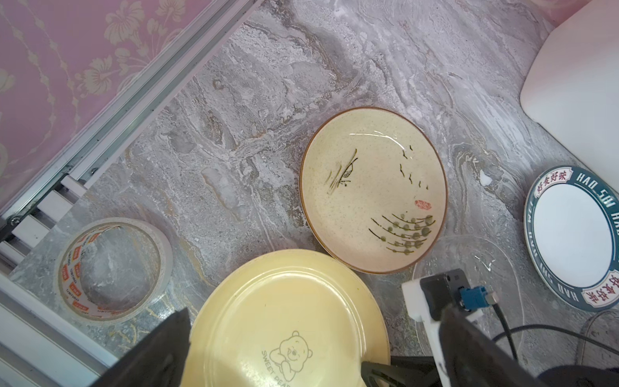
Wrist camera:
Question: So how far is the tape roll near (x=70, y=282) from the spot at pixel (x=327, y=337) in metres? Number only.
Answer: 0.250

Question: Which of these is closer to the viewer: the tape roll near (x=70, y=282) or the spot at pixel (x=354, y=22)?
Answer: tape roll near (x=70, y=282)

Question: Which is closer to where the photo was taken from, the spot at pixel (x=91, y=347) or the spot at pixel (x=385, y=79)?
Answer: spot at pixel (x=91, y=347)

Question: What distance separates the spot at pixel (x=327, y=337) from the camera in metres? Number only.
Answer: 0.297

Question: What's the depth to the spot at pixel (x=129, y=69) in metres? Number only.
Answer: 0.322

